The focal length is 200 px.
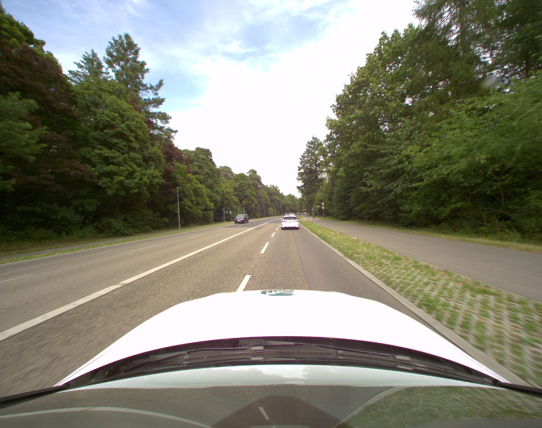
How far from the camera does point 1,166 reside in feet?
31.9

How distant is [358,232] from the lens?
14224 millimetres

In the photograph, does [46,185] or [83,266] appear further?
[46,185]

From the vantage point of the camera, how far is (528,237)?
782cm

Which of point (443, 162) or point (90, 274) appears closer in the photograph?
point (90, 274)

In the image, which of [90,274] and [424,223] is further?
[424,223]

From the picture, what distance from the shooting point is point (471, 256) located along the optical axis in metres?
6.12

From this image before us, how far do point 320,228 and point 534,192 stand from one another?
41.0 feet

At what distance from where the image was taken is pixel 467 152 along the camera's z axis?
34.2 ft

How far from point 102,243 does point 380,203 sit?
24082 millimetres

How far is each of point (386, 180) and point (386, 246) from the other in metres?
11.6

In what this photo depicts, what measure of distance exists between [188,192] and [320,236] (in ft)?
72.2

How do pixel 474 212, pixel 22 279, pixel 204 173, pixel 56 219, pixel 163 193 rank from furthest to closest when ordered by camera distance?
pixel 204 173
pixel 163 193
pixel 56 219
pixel 474 212
pixel 22 279

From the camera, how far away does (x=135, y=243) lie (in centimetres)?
1219

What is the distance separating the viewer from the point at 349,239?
1108cm

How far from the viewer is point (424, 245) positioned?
8360mm

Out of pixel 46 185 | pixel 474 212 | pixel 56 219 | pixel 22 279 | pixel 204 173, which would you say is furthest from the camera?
pixel 204 173

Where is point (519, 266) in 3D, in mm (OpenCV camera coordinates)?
(5973, 1305, 4942)

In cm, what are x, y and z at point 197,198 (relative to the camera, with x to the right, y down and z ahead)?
(-1346, -245, 3529)

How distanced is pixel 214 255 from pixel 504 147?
12.4m

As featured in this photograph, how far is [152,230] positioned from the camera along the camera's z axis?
2426 cm

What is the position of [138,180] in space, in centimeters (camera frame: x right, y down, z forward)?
(-1126, -263, 1675)

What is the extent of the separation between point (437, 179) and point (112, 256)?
56.6 feet
